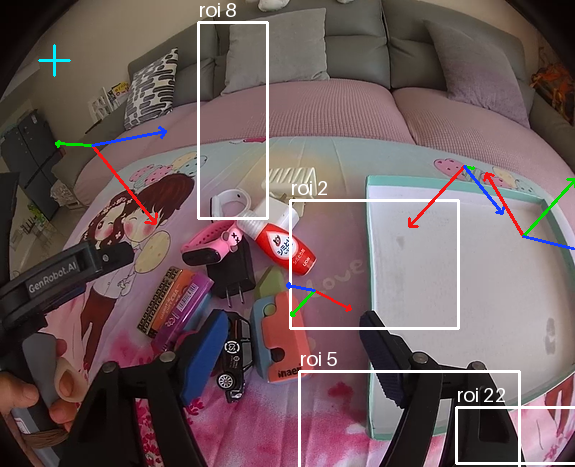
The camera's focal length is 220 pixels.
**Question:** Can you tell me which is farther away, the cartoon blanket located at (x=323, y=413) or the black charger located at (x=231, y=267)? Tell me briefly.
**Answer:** The black charger, it's more distant.

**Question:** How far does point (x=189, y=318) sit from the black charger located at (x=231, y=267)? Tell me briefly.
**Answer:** ~57 mm

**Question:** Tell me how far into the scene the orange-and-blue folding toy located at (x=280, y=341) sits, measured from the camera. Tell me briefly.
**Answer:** The orange-and-blue folding toy located at (x=280, y=341) sits about 150 mm away.

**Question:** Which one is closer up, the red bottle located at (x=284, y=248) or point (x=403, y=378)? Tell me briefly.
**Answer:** Point (x=403, y=378) is the nearer one.

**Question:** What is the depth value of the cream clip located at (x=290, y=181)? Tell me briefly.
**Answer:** Around 206 mm.

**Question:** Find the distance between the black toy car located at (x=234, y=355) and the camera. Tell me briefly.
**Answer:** That's 142 mm.

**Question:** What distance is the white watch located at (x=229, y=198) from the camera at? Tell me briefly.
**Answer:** Estimated at 257 mm.

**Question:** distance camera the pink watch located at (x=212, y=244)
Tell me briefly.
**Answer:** 175 mm, roughly.

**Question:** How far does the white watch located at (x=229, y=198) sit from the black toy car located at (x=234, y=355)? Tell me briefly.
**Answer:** Just about 185 mm.

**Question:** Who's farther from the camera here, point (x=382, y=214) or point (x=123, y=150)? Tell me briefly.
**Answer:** Point (x=123, y=150) is deeper.

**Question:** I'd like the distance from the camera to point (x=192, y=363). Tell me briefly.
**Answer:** Depth: 71 mm.

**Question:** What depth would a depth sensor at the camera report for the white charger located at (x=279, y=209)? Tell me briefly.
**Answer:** It's about 208 mm away.

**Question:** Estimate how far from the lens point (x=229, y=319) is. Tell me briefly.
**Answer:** Its depth is about 158 mm.

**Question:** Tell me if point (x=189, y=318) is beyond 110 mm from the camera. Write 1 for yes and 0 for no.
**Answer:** 1

